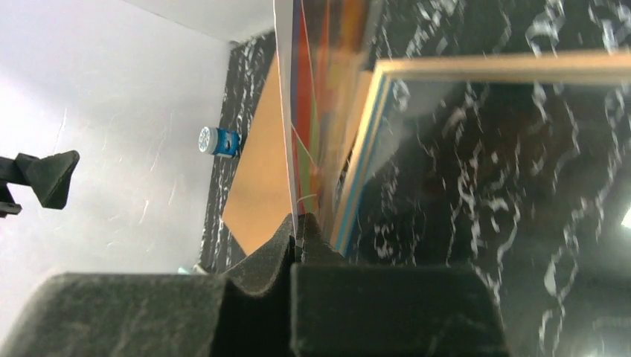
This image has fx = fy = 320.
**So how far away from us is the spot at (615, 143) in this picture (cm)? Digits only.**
25.8

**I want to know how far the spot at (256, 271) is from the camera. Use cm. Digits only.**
8.0

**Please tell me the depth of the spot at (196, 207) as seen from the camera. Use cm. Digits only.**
85.6

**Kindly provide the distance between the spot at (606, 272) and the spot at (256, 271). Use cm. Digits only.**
30.4

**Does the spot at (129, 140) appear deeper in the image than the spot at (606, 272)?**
Yes

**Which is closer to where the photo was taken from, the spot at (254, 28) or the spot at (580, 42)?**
spot at (580, 42)

